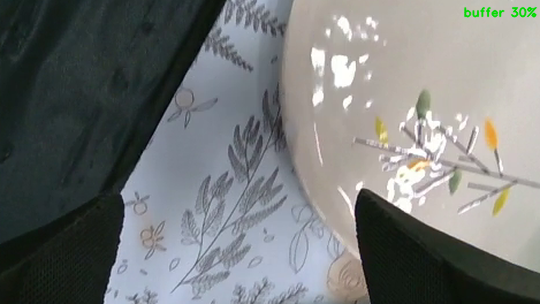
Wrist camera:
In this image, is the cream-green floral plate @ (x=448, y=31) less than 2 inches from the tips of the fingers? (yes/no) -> No.
